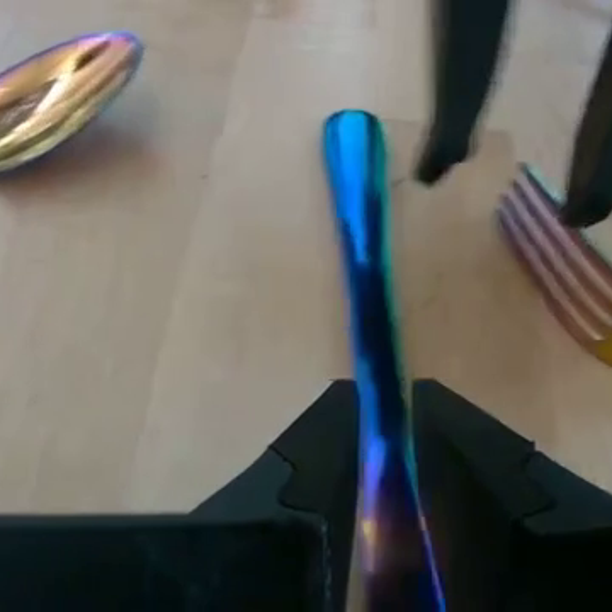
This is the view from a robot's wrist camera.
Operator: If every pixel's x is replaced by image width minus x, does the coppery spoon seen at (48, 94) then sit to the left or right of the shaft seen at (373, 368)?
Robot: right
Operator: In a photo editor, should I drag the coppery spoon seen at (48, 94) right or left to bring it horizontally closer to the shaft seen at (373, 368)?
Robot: right
